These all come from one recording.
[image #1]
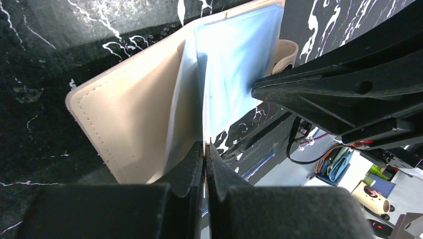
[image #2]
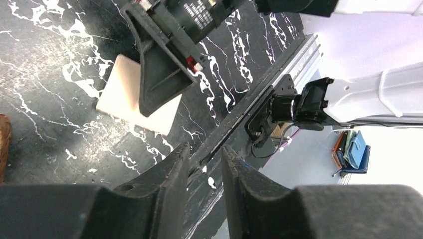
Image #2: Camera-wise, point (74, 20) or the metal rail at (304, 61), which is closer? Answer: Point (74, 20).
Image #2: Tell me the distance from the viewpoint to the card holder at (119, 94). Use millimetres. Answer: 286 millimetres.
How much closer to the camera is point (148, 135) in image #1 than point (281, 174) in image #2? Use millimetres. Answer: 400 millimetres.
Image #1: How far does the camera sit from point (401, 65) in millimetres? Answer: 110 millimetres.
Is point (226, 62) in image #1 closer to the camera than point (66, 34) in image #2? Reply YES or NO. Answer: YES.
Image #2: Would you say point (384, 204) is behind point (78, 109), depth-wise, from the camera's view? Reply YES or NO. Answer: NO.
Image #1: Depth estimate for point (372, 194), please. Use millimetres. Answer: 2441 millimetres.
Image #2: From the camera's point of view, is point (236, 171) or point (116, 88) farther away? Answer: Point (116, 88).
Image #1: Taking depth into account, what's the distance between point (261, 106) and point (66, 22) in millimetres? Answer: 191 millimetres.
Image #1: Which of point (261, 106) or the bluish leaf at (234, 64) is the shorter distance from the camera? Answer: The bluish leaf at (234, 64).
